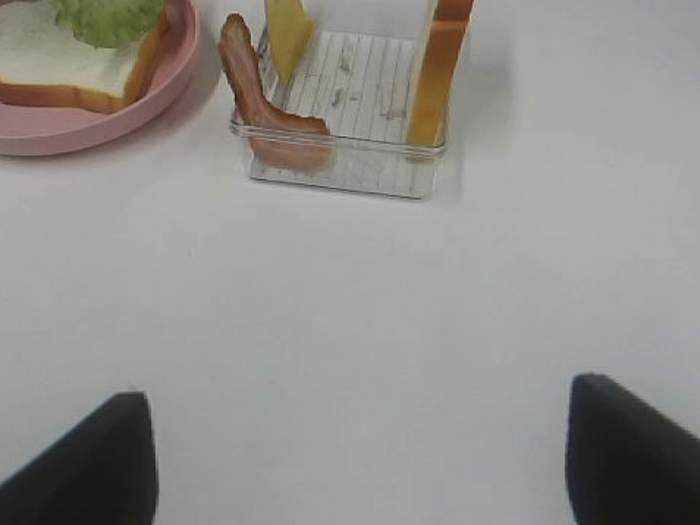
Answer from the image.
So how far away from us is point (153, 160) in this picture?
48.0cm.
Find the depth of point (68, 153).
48.1cm.
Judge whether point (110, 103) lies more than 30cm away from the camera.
Yes.
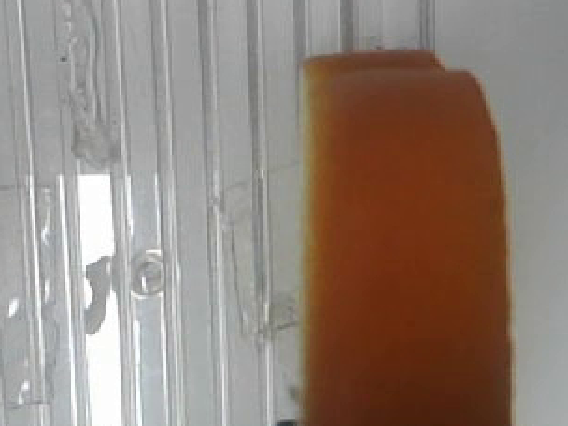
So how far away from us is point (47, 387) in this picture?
22.9cm.
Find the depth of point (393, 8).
21.2cm.
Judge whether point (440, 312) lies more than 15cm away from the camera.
No.
